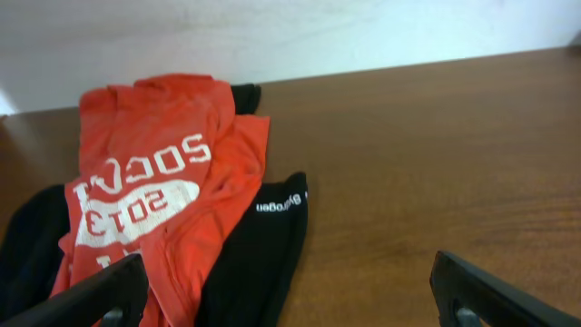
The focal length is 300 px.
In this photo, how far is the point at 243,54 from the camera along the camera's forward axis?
553 millimetres

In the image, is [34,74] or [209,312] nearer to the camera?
[209,312]

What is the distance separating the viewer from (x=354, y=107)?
1.528 feet

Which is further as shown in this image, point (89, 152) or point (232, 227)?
point (89, 152)

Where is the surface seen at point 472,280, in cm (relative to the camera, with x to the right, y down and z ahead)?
(4.6, 3.0, 7.4)

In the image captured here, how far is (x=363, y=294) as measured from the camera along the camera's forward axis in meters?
0.226

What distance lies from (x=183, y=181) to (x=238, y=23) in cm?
34.0

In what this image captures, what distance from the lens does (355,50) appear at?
1.832 ft

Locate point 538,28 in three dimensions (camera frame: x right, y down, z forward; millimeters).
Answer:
(467, -256, 550)

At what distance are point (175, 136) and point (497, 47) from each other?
615 mm

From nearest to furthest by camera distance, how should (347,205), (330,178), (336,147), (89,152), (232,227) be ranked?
1. (232,227)
2. (347,205)
3. (330,178)
4. (336,147)
5. (89,152)

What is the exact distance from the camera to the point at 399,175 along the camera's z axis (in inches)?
13.00

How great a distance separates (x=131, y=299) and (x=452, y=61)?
657 mm

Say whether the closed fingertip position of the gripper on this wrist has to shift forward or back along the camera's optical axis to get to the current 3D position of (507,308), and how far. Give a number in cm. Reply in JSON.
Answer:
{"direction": "back", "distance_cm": 3.2}

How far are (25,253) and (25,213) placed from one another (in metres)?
0.069

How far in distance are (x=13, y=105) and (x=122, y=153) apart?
43.5cm

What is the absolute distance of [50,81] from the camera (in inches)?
22.15

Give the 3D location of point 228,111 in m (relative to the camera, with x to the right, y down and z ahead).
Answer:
(-0.098, -0.083, 0.460)

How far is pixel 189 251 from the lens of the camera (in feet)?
0.791

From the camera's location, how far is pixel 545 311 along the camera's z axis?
2.32 inches

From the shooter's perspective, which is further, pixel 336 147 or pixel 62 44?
pixel 62 44

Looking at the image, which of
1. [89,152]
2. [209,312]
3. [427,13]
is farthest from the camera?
[427,13]

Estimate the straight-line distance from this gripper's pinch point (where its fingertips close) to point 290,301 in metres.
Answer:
0.152

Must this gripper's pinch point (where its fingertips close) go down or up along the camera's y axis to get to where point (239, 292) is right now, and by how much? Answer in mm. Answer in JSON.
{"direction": "down", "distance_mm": 65}

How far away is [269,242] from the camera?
265 millimetres

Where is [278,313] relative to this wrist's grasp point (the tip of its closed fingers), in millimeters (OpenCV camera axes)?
(-9, 77, 122)

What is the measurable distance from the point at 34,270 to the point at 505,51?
0.782 metres
